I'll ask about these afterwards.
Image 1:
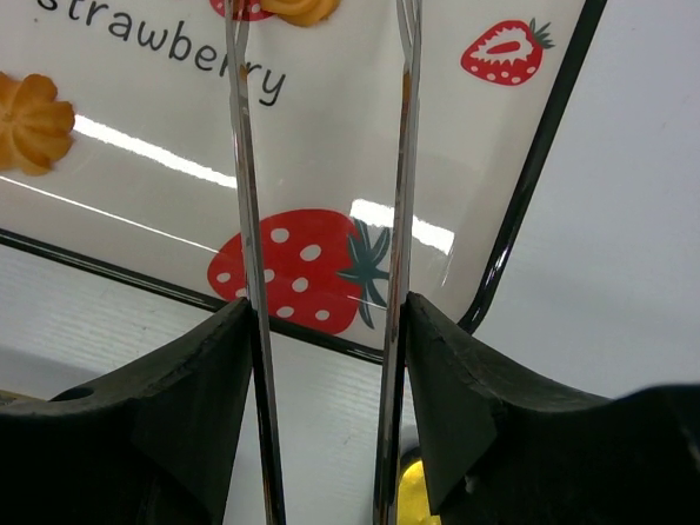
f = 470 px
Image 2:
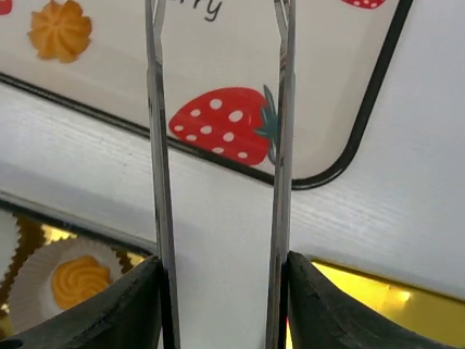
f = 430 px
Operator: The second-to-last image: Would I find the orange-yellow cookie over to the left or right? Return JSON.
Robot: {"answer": "left"}
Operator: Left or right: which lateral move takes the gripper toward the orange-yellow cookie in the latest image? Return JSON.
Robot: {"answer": "left"}
